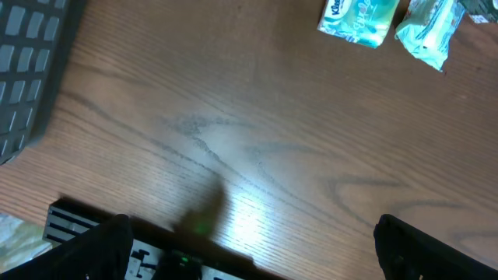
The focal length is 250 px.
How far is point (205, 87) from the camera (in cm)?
32.2
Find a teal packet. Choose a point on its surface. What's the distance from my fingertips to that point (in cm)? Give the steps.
Where the fingertips would meet: pixel (247, 230), depth ≈ 9.5 cm
Teal packet: pixel (426, 29), depth ≈ 25.8 cm
Forward = object depth - fingertip depth = 25.8 - 9.5 = 16.3 cm
Right of the fingertips ≈ 18.2 cm
Down from the fingertips ≈ -14.8 cm
Distance = sqrt(forward^2 + right^2 + down^2) = sqrt(16.3^2 + 18.2^2 + (-14.8)^2) = 28.6 cm
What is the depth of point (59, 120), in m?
0.336
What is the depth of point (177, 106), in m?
0.328
